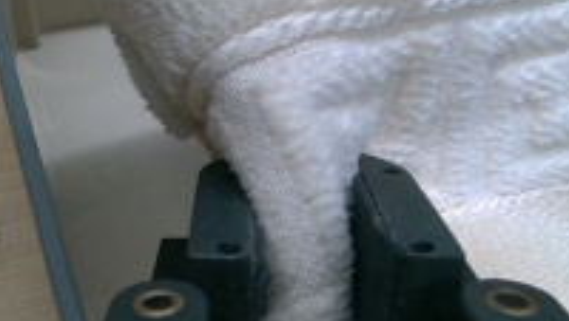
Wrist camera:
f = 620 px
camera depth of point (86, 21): 31 cm
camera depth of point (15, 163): 26 cm
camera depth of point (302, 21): 10 cm
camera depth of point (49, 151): 26 cm
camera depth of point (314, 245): 9 cm
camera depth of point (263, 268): 9 cm
